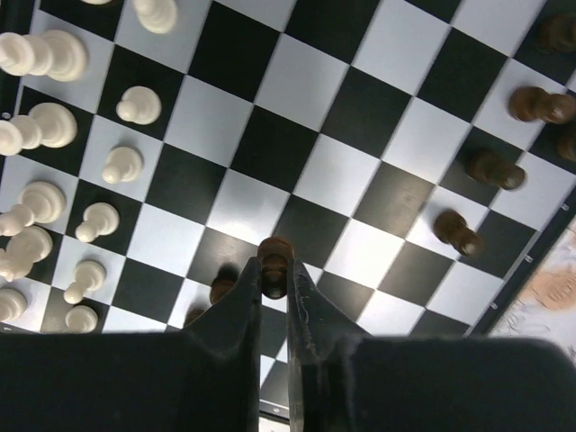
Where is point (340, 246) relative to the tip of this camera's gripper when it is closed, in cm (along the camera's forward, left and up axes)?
(5.0, -3.1, 0.5)

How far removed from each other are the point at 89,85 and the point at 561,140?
0.708 ft

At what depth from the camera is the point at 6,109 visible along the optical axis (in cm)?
16.6

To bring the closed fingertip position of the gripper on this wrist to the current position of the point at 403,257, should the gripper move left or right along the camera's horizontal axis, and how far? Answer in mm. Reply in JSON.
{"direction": "right", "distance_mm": 64}

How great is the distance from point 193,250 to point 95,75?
91 millimetres

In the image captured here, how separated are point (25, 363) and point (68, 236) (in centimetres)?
17.9

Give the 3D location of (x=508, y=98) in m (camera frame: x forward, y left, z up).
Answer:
(0.179, -0.100, 0.053)

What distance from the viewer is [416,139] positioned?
18.2 centimetres

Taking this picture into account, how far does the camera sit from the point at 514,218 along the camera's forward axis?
0.654 ft

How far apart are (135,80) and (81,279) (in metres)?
0.098

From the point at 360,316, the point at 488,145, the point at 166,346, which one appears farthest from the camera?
the point at 360,316

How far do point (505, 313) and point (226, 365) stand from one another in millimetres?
223

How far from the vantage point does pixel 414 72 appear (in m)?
0.172

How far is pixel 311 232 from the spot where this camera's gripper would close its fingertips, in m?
0.050

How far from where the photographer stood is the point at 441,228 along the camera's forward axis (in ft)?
0.628

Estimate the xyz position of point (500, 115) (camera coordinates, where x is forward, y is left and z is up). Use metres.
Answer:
(0.181, -0.098, 0.046)

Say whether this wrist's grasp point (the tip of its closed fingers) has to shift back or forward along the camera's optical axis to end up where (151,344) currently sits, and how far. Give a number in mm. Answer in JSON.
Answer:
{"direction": "back", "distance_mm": 116}

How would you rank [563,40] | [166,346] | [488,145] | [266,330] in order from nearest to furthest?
[166,346]
[266,330]
[563,40]
[488,145]

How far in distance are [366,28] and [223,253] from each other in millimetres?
122

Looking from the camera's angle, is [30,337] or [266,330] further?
[266,330]

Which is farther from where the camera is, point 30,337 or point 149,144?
point 149,144

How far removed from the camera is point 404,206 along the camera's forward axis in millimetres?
193

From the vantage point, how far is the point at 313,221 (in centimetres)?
19.3

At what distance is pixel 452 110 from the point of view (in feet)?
0.587

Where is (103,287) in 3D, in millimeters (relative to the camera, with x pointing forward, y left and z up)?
(200, 96, -37)

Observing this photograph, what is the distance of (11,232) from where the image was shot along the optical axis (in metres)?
0.153

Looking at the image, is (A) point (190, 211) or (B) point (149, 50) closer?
(B) point (149, 50)
